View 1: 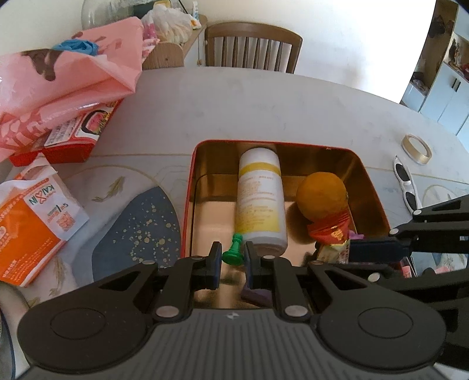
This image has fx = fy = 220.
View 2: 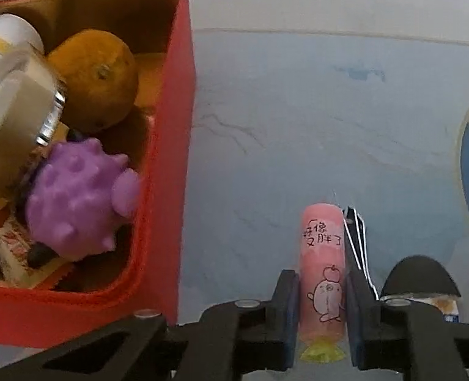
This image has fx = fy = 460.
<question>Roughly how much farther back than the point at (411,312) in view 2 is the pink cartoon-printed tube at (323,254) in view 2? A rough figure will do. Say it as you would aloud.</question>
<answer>fifty-seven millimetres</answer>
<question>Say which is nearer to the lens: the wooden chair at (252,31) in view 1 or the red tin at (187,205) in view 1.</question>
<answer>the red tin</answer>
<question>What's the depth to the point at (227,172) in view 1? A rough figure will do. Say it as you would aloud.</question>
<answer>two hundred fifty-five millimetres</answer>
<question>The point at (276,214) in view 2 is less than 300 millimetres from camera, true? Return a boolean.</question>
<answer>true</answer>
